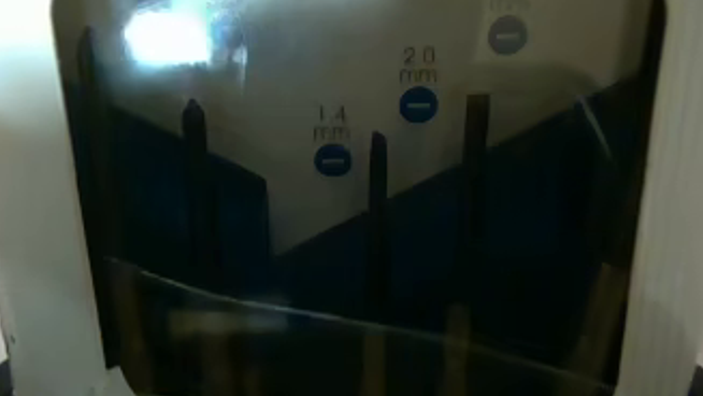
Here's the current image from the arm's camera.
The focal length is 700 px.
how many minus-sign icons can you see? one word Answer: three
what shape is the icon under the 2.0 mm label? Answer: a round disc
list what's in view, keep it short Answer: thin dark rod-like tools, a clear shiny cover, printed mm labels with icons, pale frame edges
Estimate the real-world distance between the surface at [246, 57] and the box located at [366, 7]. [centimetres] Return JSON. Answer: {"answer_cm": 1.2}
